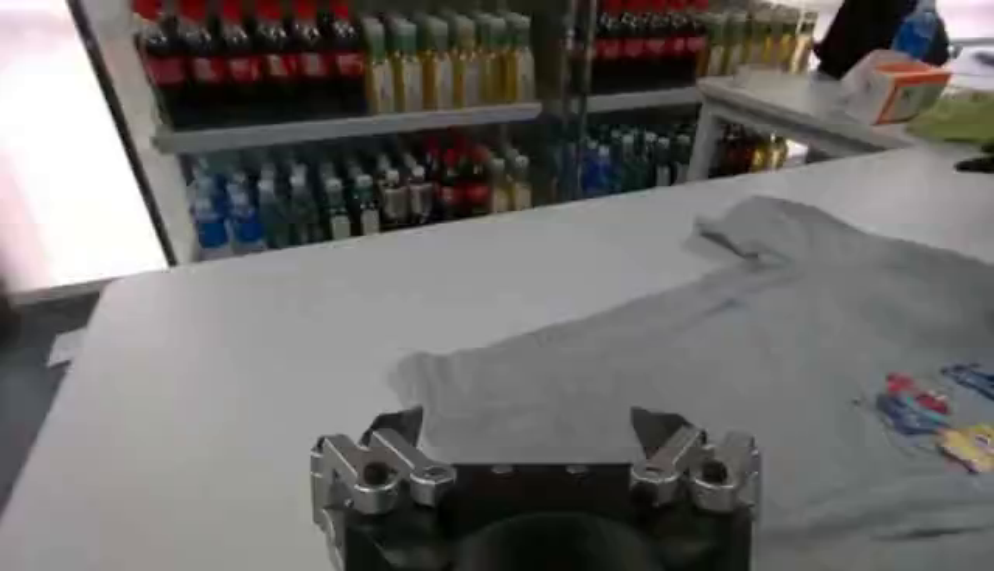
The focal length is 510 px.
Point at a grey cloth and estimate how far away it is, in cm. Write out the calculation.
Location: (761, 351)
Edge pixels: (392, 380), (954, 385)
Apparent span = sqrt((954 - 392)^2 + (385 - 380)^2) = 562 px
Real span ≈ 40.1 cm
Distance from the camera = focal length * real span / apparent span = 510 * 40.1 / 562 = 36.4 cm
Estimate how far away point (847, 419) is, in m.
0.33
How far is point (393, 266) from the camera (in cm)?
49.3
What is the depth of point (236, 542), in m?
0.26
